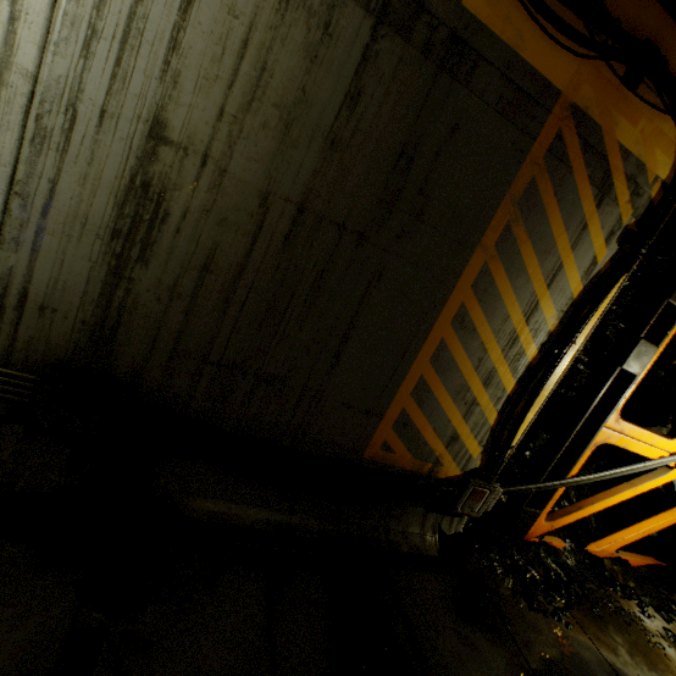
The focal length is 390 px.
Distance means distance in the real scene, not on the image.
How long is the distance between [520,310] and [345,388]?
7.42ft

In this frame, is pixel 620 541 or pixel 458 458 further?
pixel 620 541

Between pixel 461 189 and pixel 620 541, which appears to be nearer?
pixel 461 189

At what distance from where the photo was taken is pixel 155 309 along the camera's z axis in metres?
3.63

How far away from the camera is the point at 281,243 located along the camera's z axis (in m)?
3.67

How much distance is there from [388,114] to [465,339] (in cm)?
250

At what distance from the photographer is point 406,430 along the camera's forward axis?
4.81 metres

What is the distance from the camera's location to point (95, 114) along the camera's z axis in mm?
3026

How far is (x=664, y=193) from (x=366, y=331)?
3.81m

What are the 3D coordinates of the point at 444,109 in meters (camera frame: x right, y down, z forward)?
(0.98, -2.09, 3.57)

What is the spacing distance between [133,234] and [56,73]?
1.17 metres

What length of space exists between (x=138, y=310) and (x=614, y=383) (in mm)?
6257

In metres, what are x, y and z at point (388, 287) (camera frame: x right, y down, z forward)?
(0.53, -0.52, 4.07)

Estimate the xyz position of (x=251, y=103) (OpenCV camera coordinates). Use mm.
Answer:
(-695, -1908, 3222)

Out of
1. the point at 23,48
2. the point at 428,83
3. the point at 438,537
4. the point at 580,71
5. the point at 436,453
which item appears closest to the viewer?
the point at 23,48

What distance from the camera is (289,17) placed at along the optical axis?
10.1 ft

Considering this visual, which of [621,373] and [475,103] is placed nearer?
[475,103]

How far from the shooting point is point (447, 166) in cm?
376

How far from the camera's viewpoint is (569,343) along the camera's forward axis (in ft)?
15.7

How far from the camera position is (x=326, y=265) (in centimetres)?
384

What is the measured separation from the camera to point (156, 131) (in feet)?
10.3

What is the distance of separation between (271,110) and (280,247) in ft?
3.65

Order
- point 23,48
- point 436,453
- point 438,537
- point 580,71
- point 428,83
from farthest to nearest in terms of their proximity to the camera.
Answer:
point 438,537 → point 436,453 → point 580,71 → point 428,83 → point 23,48
